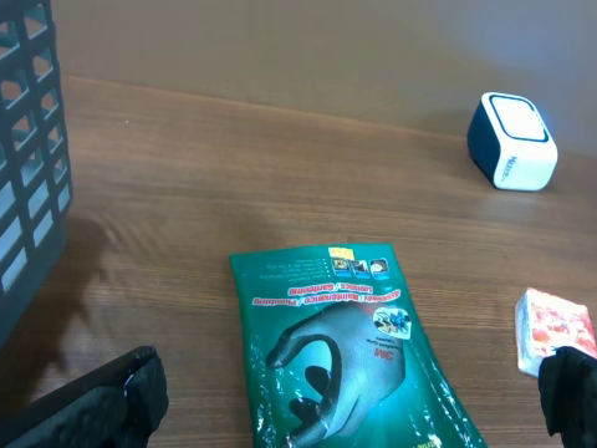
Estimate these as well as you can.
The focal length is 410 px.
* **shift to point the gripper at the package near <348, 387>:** Left: 0.006m / down: 0.125m.
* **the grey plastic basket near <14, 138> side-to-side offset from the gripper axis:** Left: 0.202m.
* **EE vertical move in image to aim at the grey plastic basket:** Up.
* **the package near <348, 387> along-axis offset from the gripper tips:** 0.107m.
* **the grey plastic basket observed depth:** 0.233m.
